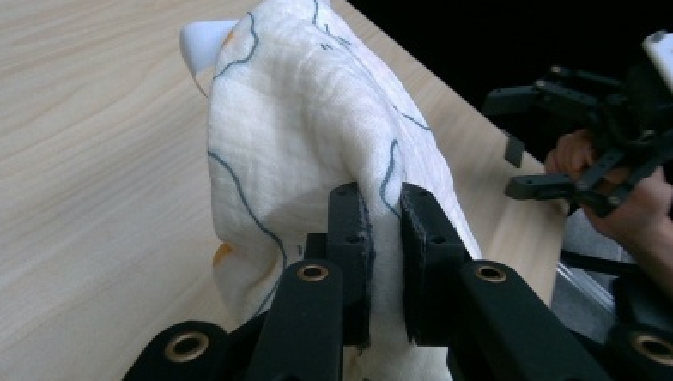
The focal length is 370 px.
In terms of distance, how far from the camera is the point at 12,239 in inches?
7.40

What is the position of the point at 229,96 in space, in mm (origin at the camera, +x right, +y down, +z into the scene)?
(-33, -29, 116)

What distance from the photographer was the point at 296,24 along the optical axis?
0.132 meters

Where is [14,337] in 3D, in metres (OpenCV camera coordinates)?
(-0.145, 0.066, 0.169)

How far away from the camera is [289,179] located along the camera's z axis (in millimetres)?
115

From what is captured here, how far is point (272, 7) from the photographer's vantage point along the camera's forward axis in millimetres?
137

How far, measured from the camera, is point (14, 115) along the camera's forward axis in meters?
0.220

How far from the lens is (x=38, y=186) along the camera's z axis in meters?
0.205

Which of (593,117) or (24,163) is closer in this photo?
(24,163)

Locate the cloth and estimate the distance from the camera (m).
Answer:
(325, 131), 0.107 m

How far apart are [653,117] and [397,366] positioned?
0.273 metres

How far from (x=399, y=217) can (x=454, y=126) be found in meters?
0.336

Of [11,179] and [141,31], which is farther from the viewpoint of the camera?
[141,31]

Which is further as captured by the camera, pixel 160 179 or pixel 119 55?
pixel 119 55

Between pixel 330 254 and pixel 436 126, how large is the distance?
33.9cm

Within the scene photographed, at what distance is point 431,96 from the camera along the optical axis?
412 mm

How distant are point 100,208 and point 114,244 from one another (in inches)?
0.94

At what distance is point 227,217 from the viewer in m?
0.118
